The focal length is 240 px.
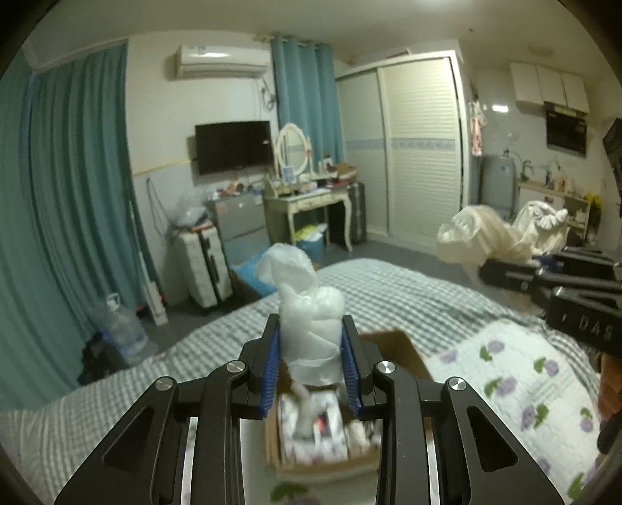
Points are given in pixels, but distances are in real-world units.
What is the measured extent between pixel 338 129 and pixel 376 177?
74.3cm

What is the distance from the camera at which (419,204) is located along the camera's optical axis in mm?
2169

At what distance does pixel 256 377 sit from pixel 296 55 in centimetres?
285.8

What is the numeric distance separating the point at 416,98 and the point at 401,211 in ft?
3.93

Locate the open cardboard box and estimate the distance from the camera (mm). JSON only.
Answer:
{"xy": [404, 350], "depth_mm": 341}

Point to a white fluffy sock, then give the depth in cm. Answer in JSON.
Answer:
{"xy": [307, 303], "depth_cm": 10.5}

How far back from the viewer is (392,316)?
20.05 inches

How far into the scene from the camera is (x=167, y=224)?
5.470 ft

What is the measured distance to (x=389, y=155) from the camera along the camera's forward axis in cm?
221.3

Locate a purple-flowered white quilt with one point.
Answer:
(521,373)

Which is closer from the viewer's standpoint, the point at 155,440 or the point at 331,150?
the point at 155,440

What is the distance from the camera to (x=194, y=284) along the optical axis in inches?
63.43

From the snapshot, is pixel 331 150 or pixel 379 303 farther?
pixel 331 150

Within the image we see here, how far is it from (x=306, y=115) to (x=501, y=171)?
98.02 inches

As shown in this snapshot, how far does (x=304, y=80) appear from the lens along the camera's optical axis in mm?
2035

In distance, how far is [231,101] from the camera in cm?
171.6

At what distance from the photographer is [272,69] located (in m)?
1.85

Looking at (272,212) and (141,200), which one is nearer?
(141,200)

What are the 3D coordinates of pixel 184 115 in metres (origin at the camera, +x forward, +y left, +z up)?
(1.501, 1.016, 1.189)

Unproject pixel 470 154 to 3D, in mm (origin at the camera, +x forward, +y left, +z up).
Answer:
(1696, -1514, 1003)
